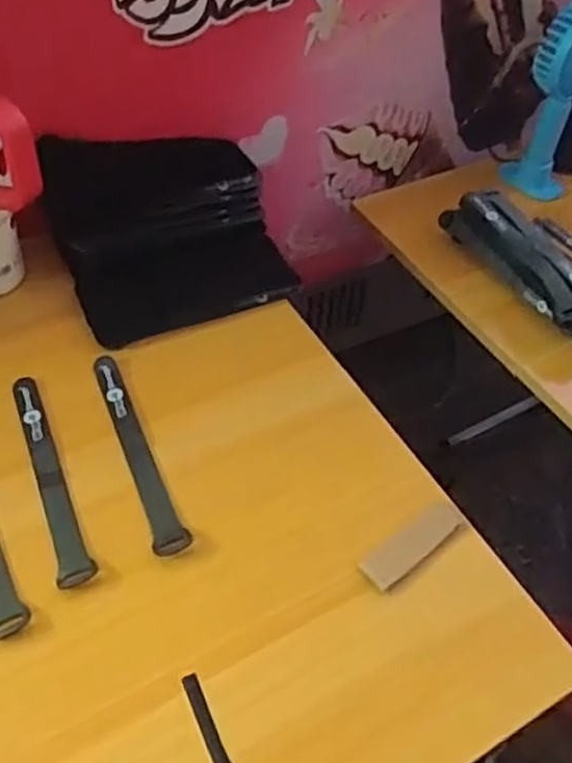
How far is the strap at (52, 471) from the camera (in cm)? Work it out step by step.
Edge pixels: (27, 377), (80, 585)
Actual span ≈ 16.0 cm
Apparent span = √((80 − 27)² + (585 − 377)²) = 215 px
Focal length ≈ 710 px
Distance from the camera = focal length × actual span / apparent span = 710 × 16.0 / 215 = 52.8 cm
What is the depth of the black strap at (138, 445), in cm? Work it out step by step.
Edge pixels: (110, 356), (176, 553)
Actual span ≈ 16.0 cm
Apparent span = √((176 − 110)² + (553 − 356)²) = 208 px
Distance from the camera = focal length × actual span / apparent span = 710 × 16.0 / 208 = 54.6 cm
